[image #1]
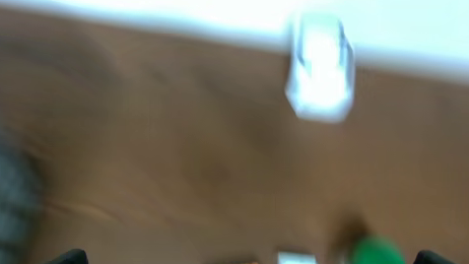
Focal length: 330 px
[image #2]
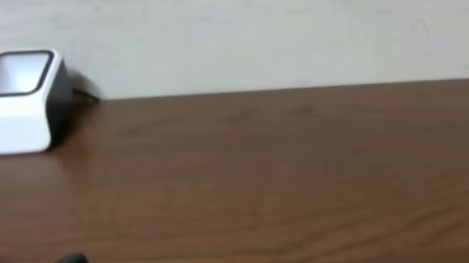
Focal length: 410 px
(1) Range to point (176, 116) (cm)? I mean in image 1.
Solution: 53.2 centimeters.
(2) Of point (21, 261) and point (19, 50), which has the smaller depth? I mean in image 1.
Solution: Point (21, 261).
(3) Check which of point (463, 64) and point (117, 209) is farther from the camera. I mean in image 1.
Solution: Point (463, 64).
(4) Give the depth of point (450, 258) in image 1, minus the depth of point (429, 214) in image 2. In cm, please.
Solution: 12.6 centimeters.
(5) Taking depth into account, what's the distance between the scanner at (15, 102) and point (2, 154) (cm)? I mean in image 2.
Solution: 6.6 centimeters.
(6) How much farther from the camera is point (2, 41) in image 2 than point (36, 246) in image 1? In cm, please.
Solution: 17.9 centimeters.
